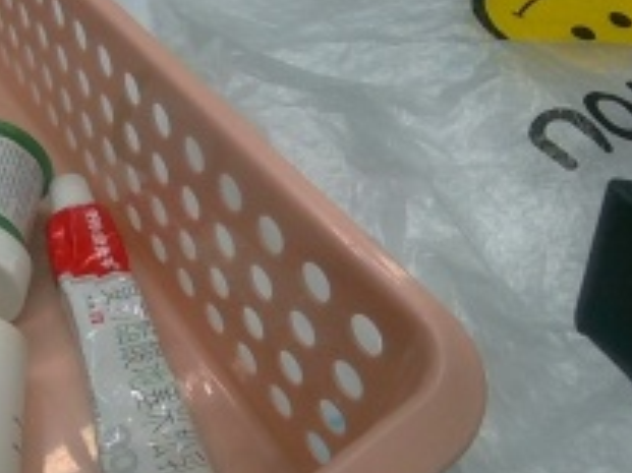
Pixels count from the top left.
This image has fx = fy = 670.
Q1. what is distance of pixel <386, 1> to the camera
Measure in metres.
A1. 0.35 m.

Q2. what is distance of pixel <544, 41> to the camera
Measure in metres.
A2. 0.34 m.

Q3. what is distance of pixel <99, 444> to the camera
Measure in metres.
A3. 0.16 m.

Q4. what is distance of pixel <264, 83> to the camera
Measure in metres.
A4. 0.29 m.

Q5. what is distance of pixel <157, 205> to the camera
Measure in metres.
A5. 0.18 m.

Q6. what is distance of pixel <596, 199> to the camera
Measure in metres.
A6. 0.27 m.

